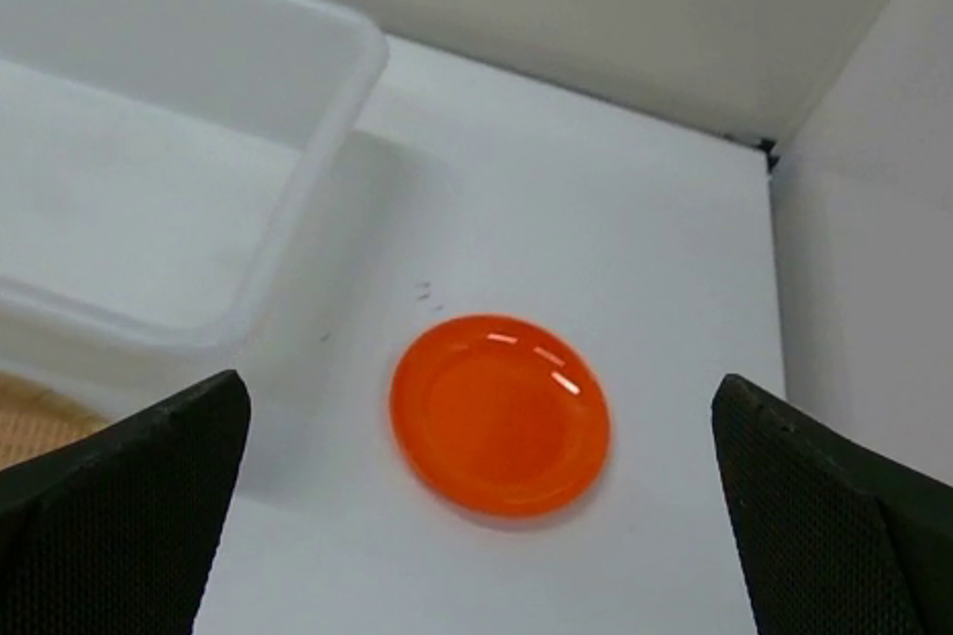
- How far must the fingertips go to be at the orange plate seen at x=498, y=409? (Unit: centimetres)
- around 40 cm
